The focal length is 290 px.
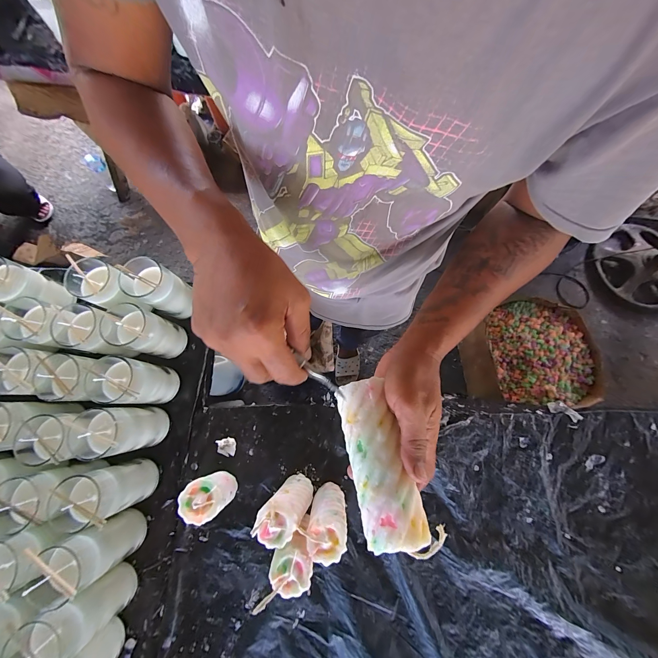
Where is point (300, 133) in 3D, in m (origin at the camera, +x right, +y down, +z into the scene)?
(-0.022, -0.151, 0.221)

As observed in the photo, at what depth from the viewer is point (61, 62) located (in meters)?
0.80

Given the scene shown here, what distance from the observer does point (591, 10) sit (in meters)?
0.13

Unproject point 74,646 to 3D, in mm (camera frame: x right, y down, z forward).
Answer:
(-308, 384, 345)

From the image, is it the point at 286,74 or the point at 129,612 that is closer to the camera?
the point at 286,74

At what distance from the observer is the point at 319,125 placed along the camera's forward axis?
0.706ft

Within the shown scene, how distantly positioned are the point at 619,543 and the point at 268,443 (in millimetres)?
613

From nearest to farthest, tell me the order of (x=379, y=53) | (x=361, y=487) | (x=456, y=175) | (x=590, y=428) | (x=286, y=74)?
(x=379, y=53)
(x=286, y=74)
(x=456, y=175)
(x=361, y=487)
(x=590, y=428)

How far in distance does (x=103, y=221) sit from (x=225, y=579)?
165.6 centimetres

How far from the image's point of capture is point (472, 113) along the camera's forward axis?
0.577 ft

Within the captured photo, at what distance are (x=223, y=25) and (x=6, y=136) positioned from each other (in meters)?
2.35

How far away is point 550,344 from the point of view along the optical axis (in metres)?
1.07

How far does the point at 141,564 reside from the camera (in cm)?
45.5

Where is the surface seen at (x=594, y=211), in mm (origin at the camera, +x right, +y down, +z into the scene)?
(211, -93, 227)

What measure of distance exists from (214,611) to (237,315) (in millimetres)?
528

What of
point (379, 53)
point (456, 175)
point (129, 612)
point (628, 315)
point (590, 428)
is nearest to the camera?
point (379, 53)

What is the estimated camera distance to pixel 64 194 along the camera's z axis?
1457 millimetres

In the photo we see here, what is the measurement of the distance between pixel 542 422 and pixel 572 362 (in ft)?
2.47

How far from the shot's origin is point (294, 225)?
308 millimetres

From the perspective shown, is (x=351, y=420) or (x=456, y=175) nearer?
(x=456, y=175)

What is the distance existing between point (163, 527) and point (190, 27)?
620 mm

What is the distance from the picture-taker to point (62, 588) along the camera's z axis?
339mm

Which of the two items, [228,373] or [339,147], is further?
[228,373]
